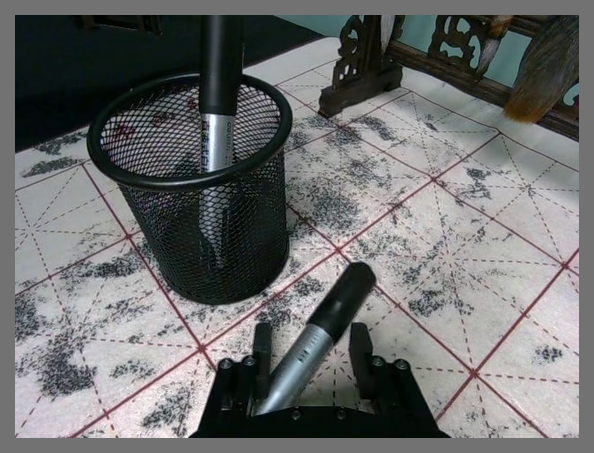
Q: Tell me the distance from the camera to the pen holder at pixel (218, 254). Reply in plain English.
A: The pen holder at pixel (218, 254) has a depth from the camera of 16.4 cm.
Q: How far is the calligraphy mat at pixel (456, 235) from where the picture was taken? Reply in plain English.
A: The calligraphy mat at pixel (456, 235) has a depth from the camera of 22.7 cm.
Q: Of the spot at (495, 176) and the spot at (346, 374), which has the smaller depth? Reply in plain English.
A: From the camera's viewpoint, the closer of the spot at (495, 176) and the spot at (346, 374) is the spot at (346, 374).
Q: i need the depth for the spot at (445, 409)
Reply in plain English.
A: The spot at (445, 409) is at a depth of 16.1 cm.
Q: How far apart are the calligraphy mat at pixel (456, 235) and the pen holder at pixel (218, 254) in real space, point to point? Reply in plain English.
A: The calligraphy mat at pixel (456, 235) and the pen holder at pixel (218, 254) are 15.5 cm apart.
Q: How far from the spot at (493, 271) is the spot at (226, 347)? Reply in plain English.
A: Between the spot at (226, 347) and the spot at (493, 271), the distance is 16.3 cm.
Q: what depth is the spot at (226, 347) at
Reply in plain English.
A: The spot at (226, 347) has a depth from the camera of 18.2 cm.
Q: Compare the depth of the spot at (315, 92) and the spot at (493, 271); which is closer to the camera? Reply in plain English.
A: Of the spot at (315, 92) and the spot at (493, 271), the shallower in depth is the spot at (493, 271).
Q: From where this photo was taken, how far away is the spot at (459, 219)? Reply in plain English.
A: The spot at (459, 219) sits 23.7 cm from the camera.
